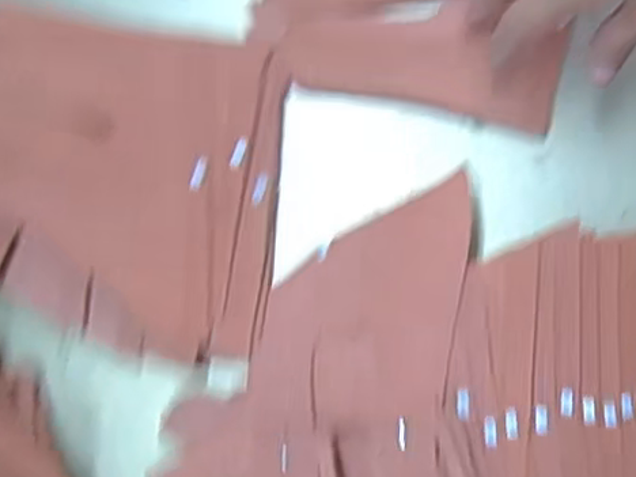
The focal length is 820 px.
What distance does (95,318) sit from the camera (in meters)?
0.452

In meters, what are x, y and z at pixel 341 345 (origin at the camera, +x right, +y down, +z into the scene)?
(0.013, 0.052, 0.414)

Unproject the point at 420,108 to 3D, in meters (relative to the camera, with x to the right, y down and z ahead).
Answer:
(0.059, -0.075, 0.465)

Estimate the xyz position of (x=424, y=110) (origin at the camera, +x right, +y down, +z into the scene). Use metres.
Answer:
(0.062, -0.074, 0.466)

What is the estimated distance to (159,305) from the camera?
17.61 inches

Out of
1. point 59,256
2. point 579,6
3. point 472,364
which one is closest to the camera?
point 579,6

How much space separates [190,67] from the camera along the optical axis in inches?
18.03

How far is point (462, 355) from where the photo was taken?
405mm

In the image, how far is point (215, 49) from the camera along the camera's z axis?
0.462 meters

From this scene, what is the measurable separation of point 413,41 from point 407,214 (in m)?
0.107

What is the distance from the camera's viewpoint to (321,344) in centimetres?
41.9

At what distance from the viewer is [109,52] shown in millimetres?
453

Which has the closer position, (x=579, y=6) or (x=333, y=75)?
(x=579, y=6)

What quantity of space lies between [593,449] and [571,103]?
0.180 meters

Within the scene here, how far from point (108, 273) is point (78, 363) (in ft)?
0.186

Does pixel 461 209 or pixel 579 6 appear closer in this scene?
pixel 579 6

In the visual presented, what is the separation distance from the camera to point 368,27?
0.461 meters

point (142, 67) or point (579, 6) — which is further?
point (142, 67)

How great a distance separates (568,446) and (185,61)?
0.284 meters

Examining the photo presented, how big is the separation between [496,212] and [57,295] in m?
0.240

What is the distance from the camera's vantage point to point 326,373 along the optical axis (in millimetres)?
414

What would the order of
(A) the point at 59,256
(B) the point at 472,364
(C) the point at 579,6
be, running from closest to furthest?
(C) the point at 579,6 → (B) the point at 472,364 → (A) the point at 59,256

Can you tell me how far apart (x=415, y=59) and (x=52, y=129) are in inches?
7.86
